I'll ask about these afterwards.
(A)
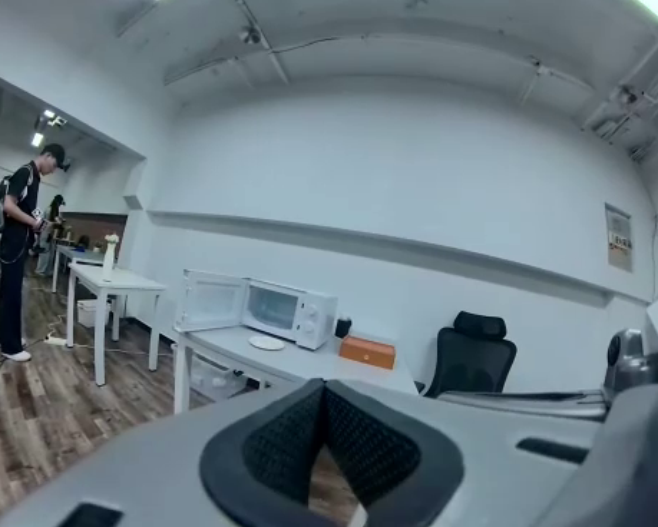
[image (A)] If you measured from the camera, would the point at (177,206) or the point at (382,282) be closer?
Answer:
Pretty sure it's the point at (382,282).
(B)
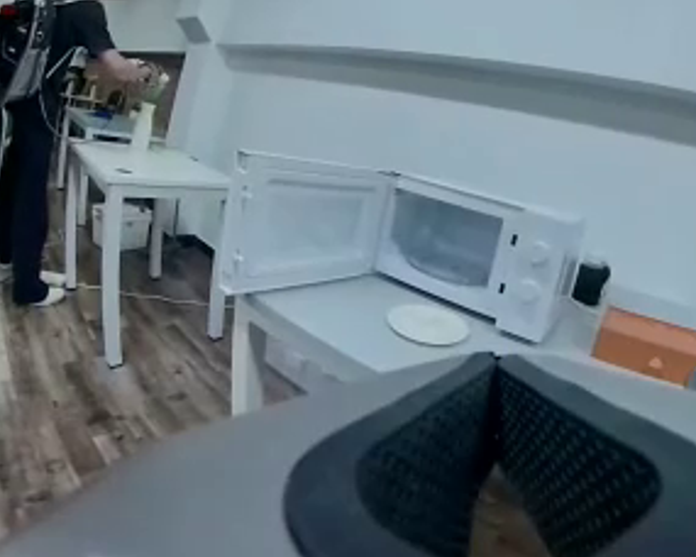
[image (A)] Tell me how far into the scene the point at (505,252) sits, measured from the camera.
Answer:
Estimated at 4.3 ft.
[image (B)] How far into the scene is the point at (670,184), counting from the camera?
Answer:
Its depth is about 3.0 ft.
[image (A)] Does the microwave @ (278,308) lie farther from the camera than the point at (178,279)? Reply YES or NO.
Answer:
NO
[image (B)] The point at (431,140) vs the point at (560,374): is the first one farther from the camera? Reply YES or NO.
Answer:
YES
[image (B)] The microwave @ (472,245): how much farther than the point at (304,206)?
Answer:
I'd say 0.9 ft.
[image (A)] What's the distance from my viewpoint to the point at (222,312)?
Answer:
Estimated at 3.0 ft.
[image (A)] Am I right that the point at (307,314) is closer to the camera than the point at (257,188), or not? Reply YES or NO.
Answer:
YES
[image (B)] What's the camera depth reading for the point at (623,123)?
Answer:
3.2 ft, roughly.
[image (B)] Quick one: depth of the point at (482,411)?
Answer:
Looks like 0.3 ft.
